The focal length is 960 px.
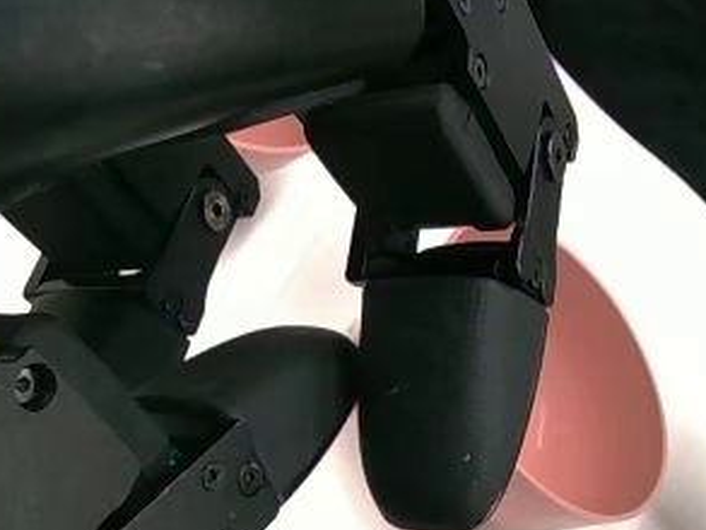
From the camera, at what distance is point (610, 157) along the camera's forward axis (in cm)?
57.4

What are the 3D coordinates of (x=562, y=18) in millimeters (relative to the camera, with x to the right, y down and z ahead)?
(182, -214, 821)

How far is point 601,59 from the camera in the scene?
83.3cm

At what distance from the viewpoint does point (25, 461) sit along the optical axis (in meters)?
0.086

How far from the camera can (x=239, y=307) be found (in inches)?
12.45

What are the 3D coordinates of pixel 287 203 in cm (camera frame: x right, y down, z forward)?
(-2.3, -2.2, 35.6)

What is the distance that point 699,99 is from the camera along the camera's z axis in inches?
32.77

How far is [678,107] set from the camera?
0.842 metres

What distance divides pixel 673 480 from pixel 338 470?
0.207 meters

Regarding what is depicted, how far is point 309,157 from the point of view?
0.381m

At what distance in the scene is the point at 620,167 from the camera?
580mm

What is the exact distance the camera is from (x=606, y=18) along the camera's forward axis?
81.2cm

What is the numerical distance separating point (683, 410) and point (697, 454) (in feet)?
0.079

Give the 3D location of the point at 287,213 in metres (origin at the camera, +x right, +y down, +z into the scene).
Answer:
(-0.023, -0.019, 0.354)
